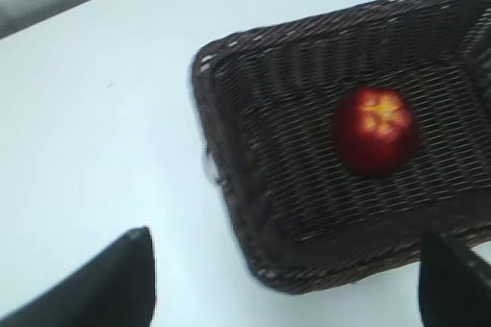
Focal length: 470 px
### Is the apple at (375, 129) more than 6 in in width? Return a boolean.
false

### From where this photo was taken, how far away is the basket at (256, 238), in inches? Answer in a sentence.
The basket at (256, 238) sits 12.7 in from the camera.

